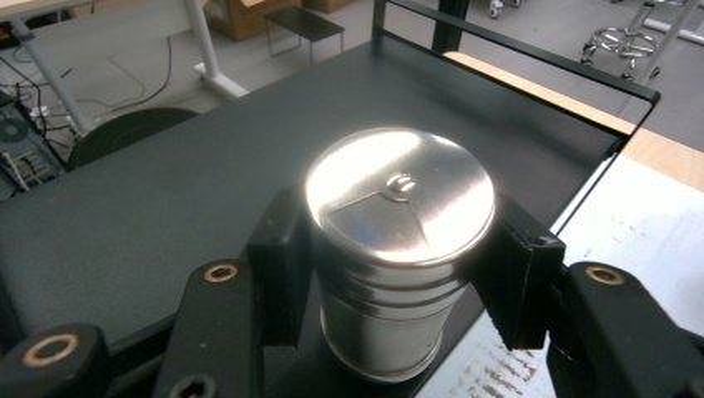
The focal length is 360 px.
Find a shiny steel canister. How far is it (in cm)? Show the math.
Position in the image: (399, 189)
Opposite edges: (314, 222), (465, 282)
Size in the image = √((465 − 314)² + (282 − 222)²) = 162 px
True size ≈ 2.9 cm
Distance from the camera = focal length × true size / size in the image = 360 × 2.9 / 162 = 6.4 cm
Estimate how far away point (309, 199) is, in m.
0.063
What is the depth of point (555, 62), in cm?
22.5
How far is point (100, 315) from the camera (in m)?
0.143
